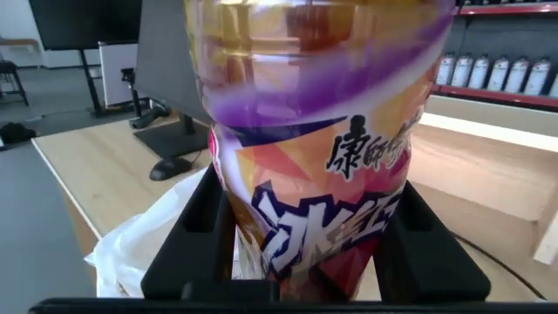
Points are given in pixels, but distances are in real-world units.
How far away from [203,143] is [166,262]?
0.612 metres

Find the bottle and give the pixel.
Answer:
(315,131)

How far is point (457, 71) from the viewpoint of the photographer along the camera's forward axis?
5.109ft

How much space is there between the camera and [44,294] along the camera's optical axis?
1372 millimetres

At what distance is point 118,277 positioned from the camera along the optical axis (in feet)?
0.892

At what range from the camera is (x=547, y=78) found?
1.371 metres

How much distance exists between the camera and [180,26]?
0.572 meters

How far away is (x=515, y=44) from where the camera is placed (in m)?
1.480

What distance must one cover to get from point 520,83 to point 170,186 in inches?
68.65

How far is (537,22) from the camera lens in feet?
4.572

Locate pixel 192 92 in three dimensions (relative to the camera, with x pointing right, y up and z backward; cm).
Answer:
(-16.0, 12.6, -53.6)

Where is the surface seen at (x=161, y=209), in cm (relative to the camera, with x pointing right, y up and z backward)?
(-11.9, -5.3, -29.4)

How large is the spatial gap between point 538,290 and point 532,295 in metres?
0.016

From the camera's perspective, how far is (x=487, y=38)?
1.549 metres
